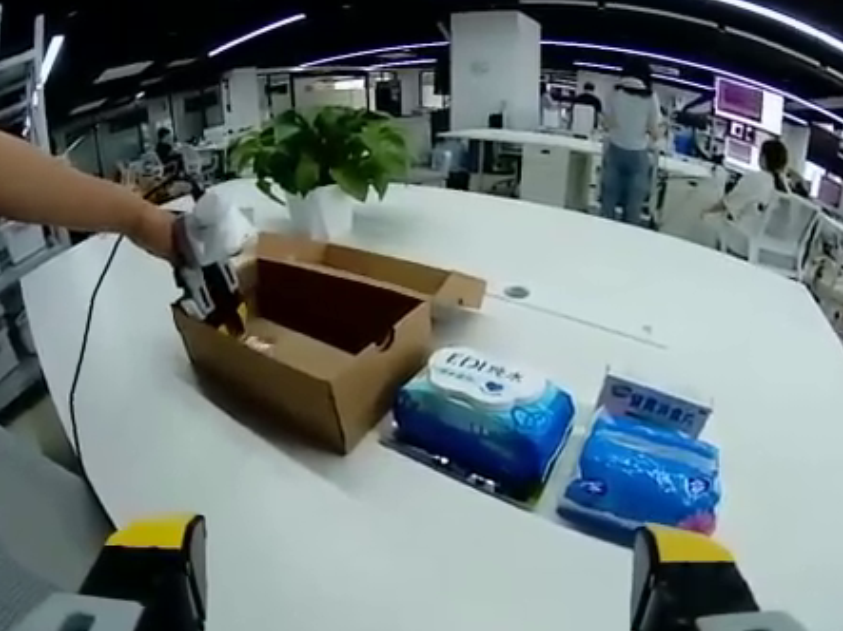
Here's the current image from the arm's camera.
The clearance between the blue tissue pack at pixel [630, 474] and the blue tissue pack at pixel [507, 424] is 2.0 centimetres.
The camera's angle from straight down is 60 degrees.
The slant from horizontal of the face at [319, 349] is 3 degrees.
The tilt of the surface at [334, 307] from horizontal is 84 degrees.
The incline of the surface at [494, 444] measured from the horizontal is 75 degrees.
